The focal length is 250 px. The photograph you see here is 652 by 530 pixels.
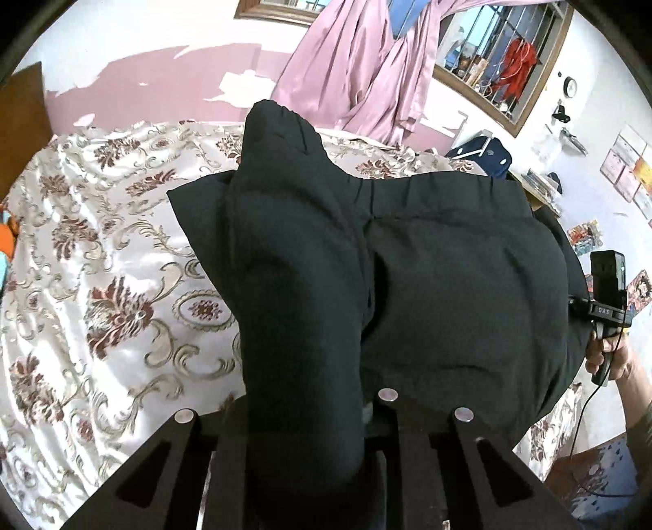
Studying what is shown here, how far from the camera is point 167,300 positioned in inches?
11.32

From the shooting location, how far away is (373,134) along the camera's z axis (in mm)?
971

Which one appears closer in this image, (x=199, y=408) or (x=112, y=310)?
(x=199, y=408)

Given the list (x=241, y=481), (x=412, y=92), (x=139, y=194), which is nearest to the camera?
(x=241, y=481)

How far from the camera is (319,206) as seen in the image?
0.347 ft

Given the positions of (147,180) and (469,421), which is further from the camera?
(147,180)

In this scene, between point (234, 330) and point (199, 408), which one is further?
point (234, 330)

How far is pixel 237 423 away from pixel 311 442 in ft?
0.079

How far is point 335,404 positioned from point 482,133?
1.677m

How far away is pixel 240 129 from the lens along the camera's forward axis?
27.08 inches

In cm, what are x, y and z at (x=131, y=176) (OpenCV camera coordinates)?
(-52.9, -29.8, 49.7)

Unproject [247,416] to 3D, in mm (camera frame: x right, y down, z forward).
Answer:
(-24, 43, 71)

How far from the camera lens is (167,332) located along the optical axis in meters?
0.264

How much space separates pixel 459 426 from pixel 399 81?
1.178 m

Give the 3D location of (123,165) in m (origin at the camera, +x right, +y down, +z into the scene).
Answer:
(-0.579, -0.344, 0.497)

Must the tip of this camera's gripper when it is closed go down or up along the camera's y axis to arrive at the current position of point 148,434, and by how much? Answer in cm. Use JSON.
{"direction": "down", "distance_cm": 13.0}

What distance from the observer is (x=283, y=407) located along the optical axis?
6.9 cm

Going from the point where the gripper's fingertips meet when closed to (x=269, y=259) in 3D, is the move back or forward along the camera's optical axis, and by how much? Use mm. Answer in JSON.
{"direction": "back", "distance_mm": 39}

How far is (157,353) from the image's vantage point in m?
0.247

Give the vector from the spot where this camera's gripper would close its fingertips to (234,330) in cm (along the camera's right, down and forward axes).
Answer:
(-10.9, 2.3, 16.5)

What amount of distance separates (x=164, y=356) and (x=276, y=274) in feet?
0.816

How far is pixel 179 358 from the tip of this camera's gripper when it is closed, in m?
0.212

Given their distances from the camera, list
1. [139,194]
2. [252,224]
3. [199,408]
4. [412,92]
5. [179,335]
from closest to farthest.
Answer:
[252,224] < [199,408] < [179,335] < [139,194] < [412,92]

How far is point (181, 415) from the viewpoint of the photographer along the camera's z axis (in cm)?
6.7

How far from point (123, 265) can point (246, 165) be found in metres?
0.349

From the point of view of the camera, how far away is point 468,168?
99.6 cm

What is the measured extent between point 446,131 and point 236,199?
145.6 cm
